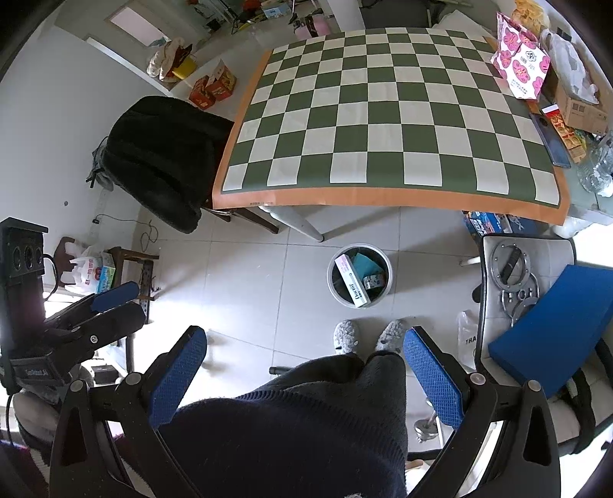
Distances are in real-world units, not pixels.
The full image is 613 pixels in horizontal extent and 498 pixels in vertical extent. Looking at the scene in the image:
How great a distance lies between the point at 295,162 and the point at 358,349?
86.0 centimetres

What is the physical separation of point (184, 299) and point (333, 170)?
1532 mm

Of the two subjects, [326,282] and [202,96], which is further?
[202,96]

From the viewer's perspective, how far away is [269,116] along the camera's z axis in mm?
589

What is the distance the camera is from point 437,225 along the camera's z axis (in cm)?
102.6

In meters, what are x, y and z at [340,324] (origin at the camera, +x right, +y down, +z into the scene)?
(0.165, 0.316, 1.098)

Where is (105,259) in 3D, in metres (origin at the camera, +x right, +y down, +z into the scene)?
(-1.498, 0.008, 1.307)

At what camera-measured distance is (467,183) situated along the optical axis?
0.38 metres

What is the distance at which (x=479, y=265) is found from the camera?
91.5 centimetres

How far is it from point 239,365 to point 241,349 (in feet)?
0.35

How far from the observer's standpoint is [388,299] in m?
1.07

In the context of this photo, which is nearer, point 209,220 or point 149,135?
point 149,135

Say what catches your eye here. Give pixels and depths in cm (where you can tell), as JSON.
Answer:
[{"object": "blue box", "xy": [555, 332]}, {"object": "checkered tabletop", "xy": [383, 114], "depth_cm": 46.3}, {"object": "black coat", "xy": [160, 156], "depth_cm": 85.7}]

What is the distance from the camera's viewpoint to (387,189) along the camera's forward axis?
1.467 feet

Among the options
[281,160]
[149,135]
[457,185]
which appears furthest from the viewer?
[149,135]

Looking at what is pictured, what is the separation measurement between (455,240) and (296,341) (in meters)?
0.96

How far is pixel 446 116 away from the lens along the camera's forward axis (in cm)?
40.6

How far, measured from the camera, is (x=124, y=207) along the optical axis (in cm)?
185.7
